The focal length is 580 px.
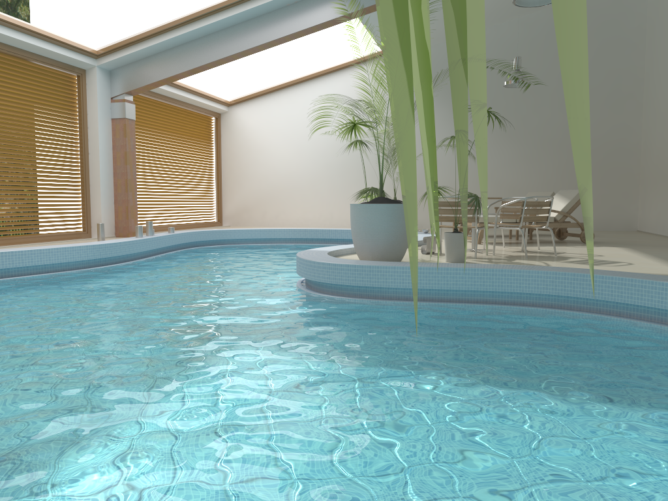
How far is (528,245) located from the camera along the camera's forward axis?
8811mm

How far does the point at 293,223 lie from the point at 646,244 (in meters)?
8.60

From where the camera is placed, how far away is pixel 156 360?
338 cm

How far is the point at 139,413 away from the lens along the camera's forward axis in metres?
2.53

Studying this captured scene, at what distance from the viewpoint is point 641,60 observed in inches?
502

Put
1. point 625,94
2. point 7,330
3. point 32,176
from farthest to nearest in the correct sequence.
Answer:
point 625,94, point 32,176, point 7,330

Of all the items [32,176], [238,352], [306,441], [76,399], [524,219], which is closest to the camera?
[306,441]

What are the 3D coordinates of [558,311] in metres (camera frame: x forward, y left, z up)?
(4.89, -1.89, -0.52)

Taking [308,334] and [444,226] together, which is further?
[444,226]

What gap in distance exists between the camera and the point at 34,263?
7216mm

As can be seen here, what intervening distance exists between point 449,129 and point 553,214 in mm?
5236

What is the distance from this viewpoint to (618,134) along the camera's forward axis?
13.0 m

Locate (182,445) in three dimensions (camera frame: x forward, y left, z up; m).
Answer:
(2.21, 0.58, -0.74)

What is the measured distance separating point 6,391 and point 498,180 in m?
12.4

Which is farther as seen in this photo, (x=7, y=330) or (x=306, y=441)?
(x=7, y=330)

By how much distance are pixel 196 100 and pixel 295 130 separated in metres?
2.63

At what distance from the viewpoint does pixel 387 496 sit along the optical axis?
1825mm

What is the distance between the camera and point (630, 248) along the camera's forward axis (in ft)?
27.3

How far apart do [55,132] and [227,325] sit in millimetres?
7424

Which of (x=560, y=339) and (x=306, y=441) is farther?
(x=560, y=339)

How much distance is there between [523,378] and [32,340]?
123 inches

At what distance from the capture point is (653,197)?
38.7 feet

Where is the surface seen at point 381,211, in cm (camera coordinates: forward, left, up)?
(582, -48, 39)
